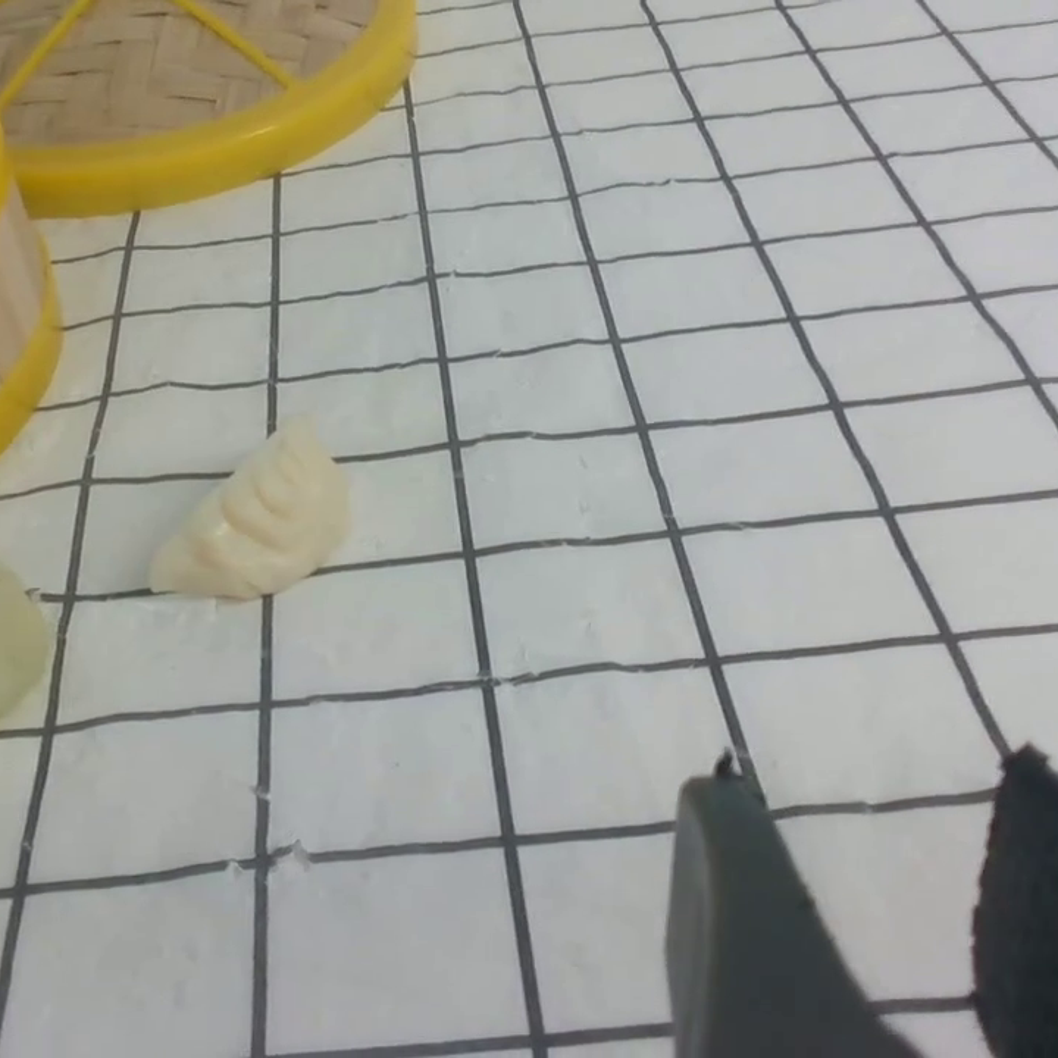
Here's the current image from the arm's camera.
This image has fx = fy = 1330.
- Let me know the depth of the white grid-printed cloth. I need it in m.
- 0.356 meters
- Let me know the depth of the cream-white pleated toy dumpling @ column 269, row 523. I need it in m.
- 0.301 meters
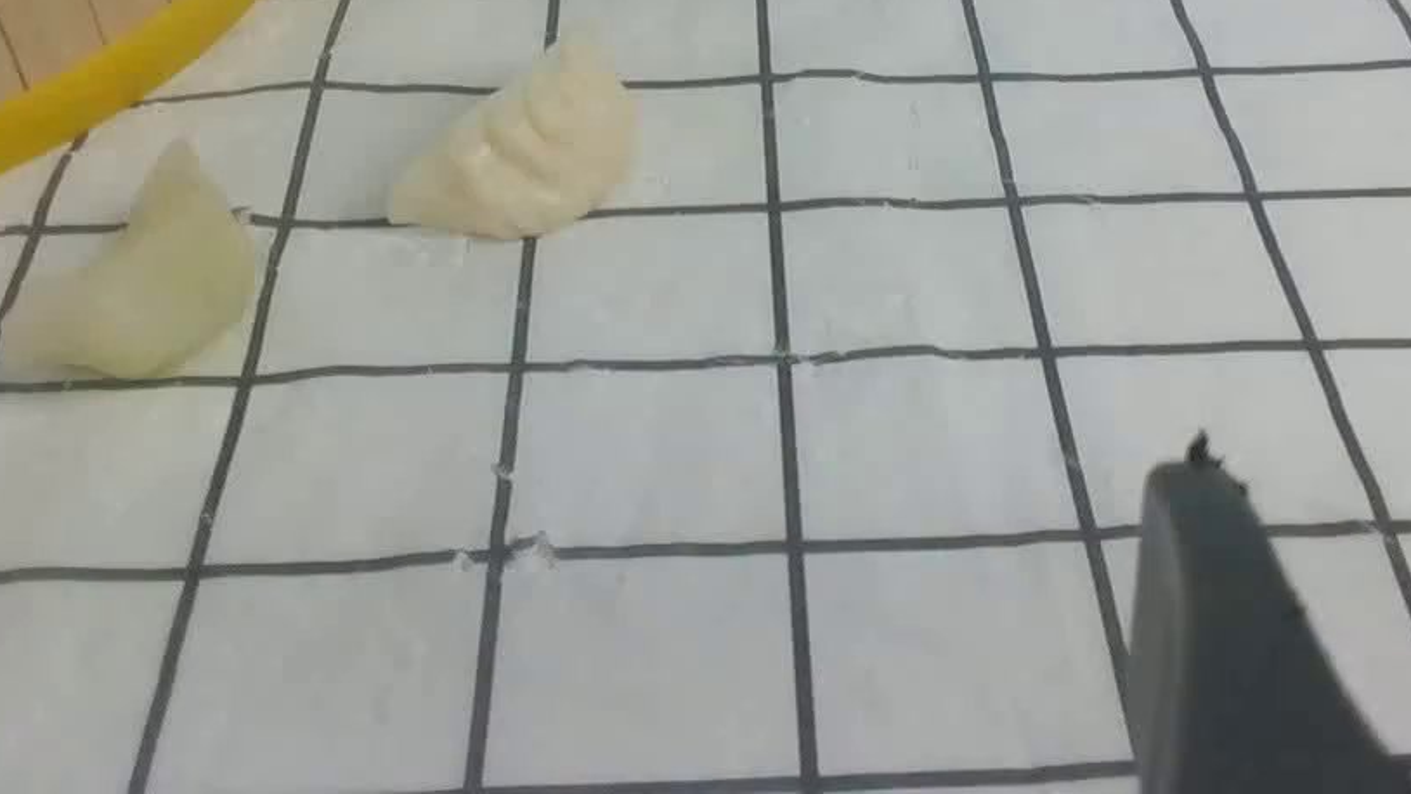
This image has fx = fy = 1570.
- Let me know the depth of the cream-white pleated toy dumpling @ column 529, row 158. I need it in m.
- 0.296 meters
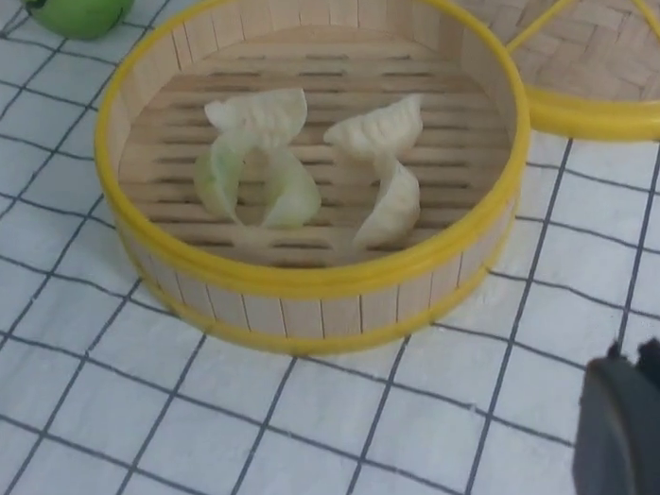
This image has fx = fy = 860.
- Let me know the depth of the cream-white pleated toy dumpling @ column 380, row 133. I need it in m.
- 0.442 meters
